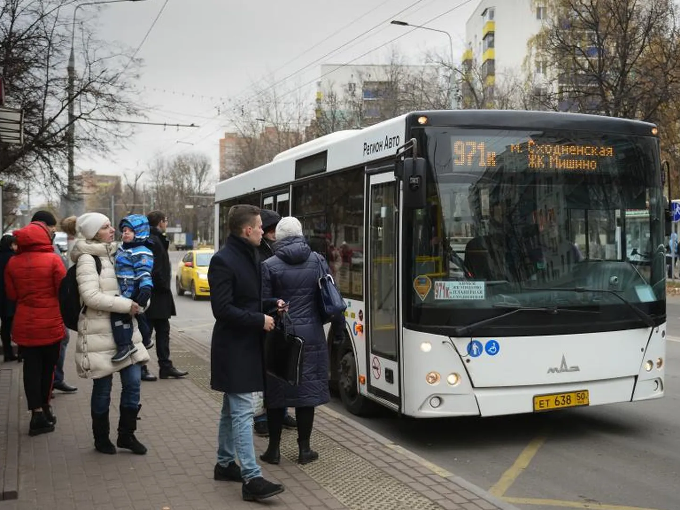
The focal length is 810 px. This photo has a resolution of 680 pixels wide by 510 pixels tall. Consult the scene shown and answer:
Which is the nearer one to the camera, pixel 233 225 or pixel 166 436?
pixel 233 225

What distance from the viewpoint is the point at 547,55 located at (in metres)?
31.2

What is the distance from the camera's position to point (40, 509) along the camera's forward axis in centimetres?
505

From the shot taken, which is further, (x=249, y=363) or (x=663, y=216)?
(x=663, y=216)

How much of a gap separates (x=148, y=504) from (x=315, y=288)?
5.98 ft

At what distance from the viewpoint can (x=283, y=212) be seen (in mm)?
10751

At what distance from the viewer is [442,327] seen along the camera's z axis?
263 inches

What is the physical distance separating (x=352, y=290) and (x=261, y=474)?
3.18m

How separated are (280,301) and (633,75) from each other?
2781 cm

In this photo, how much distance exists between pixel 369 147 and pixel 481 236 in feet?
5.55

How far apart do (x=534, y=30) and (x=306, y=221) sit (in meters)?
65.9

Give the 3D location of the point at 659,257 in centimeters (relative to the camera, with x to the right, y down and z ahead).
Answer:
(294, 2, 736)

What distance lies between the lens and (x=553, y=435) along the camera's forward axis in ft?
24.4

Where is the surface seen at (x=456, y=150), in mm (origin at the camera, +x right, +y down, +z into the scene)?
(985, -885, 6844)

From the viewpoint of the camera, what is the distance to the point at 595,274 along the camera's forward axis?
7035 mm

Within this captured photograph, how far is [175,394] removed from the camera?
29.9 feet

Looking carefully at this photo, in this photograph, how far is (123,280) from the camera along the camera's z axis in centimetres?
607

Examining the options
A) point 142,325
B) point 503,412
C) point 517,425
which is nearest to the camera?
point 503,412

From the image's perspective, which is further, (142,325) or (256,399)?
(142,325)

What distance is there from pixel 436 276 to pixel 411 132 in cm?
124

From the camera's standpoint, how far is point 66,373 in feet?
35.3

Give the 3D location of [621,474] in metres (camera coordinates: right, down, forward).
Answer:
(2.14, 1.67, 6.10)

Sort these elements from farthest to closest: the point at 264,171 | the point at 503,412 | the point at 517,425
1. the point at 264,171
2. the point at 517,425
3. the point at 503,412
